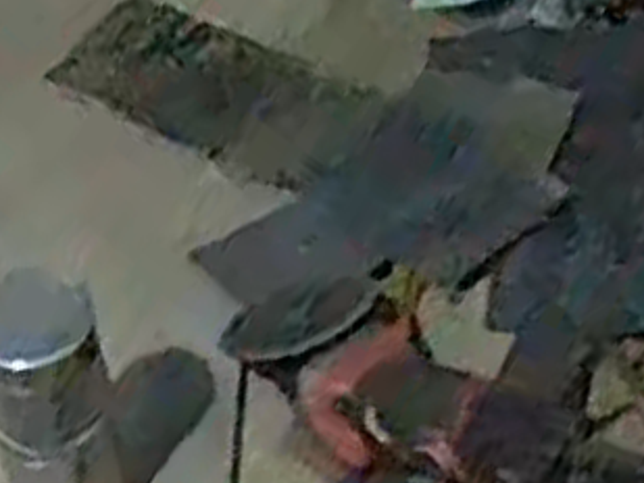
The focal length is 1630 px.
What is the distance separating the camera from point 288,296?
3.281 ft

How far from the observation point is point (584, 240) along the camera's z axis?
0.970 metres

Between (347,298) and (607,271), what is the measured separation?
156 millimetres

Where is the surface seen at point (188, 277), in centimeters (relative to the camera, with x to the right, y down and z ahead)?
(-8.4, 2.3, 102.3)

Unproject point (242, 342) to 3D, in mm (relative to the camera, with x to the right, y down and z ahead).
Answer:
(-47, 60, 972)

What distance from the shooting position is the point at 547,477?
0.873 meters

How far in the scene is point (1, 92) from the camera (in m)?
1.089

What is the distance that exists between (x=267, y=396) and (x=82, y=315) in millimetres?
186

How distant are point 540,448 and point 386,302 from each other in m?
0.158

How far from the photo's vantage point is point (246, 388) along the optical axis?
97.0 centimetres

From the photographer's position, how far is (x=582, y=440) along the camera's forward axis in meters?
0.882

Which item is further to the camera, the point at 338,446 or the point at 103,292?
the point at 103,292

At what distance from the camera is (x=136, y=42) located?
1.096 m

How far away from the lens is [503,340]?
0.978 metres

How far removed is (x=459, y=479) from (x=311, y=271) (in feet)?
0.619

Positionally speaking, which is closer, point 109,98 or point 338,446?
point 338,446

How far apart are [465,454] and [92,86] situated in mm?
382

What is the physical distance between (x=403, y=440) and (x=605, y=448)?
111mm

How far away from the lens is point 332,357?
945mm

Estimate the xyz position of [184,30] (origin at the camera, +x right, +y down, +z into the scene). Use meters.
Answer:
(-0.093, -0.143, 1.104)
